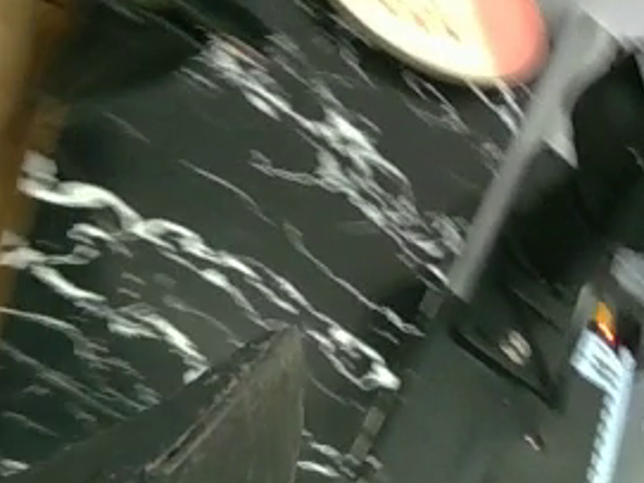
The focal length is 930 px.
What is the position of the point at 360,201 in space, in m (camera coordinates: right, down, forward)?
(0.023, -0.023, 0.539)

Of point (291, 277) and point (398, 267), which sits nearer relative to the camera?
point (291, 277)

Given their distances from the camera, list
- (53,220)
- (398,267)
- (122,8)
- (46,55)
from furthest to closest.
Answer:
(398,267) > (46,55) > (53,220) > (122,8)

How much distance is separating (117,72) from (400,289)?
0.653 feet

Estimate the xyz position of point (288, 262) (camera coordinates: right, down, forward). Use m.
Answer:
(-0.015, 0.011, 0.491)

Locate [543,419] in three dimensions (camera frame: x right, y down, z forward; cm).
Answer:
(12.2, 9.9, 50.3)

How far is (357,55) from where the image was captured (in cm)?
60.7

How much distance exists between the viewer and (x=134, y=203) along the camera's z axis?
467mm

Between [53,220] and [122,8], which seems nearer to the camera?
[122,8]

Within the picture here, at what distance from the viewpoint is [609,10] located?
75.9 cm

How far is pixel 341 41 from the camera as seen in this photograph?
0.607 meters

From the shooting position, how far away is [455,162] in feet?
1.952

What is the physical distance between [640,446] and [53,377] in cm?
32.6

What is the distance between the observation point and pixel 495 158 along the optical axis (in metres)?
0.619

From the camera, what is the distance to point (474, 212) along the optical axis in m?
0.577

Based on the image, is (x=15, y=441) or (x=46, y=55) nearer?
(x=15, y=441)

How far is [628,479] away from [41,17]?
395 mm

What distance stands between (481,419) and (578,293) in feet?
0.399

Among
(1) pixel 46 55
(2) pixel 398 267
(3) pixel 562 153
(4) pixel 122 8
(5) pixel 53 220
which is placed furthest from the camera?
(3) pixel 562 153

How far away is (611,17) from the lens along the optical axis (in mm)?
762

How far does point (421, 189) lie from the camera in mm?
568

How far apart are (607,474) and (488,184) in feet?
0.662

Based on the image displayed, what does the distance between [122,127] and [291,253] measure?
10.5 centimetres
